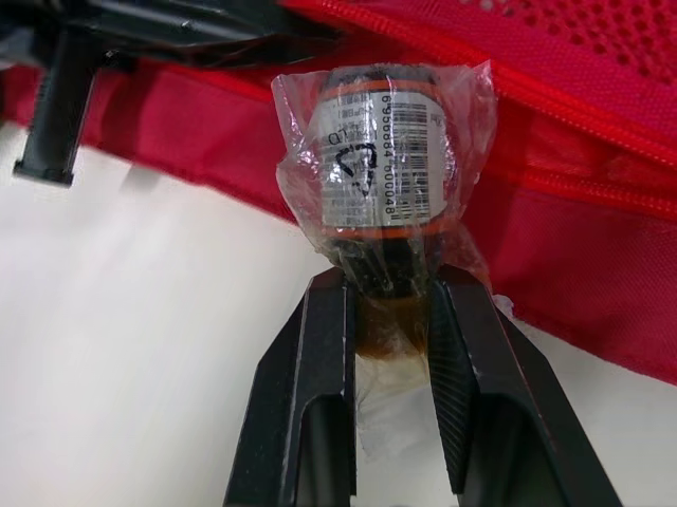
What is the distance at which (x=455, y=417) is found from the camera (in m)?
0.067

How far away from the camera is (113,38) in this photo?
0.129m

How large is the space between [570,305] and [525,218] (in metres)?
0.028

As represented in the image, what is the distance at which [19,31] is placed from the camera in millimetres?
127

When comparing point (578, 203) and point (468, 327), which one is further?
point (578, 203)

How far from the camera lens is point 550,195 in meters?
0.119

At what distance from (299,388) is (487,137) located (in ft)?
0.206

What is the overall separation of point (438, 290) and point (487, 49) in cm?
6.3

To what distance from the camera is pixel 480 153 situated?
0.086 m

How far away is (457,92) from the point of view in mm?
84

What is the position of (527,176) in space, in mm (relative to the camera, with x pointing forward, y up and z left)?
(121, 23, -55)

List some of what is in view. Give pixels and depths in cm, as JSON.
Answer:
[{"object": "small bottle", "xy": [376, 158], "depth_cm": 7.6}]

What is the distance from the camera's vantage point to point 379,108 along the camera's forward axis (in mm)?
77

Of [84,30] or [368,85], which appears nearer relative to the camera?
[368,85]

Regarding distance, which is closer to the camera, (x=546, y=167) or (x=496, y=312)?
(x=496, y=312)

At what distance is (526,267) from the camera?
120 millimetres

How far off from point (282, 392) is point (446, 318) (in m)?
0.030

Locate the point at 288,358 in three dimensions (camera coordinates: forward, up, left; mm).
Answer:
(66, -17, 9)
